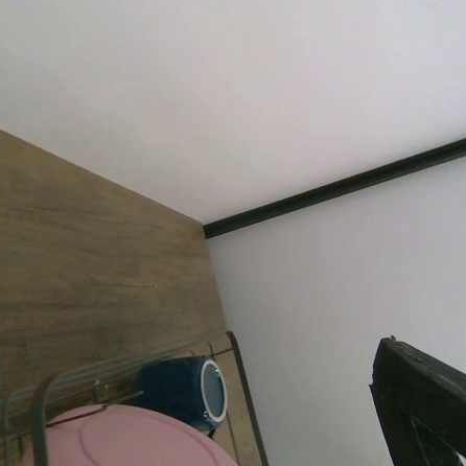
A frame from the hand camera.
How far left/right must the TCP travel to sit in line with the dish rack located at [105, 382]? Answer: Close to 0.088 m to the left.
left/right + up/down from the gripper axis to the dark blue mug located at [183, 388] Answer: Move 0.003 m to the right and 0.301 m down.
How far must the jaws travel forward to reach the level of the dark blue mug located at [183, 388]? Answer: The dark blue mug located at [183, 388]: 0.271 m.
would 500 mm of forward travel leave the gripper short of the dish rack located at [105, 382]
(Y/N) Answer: N
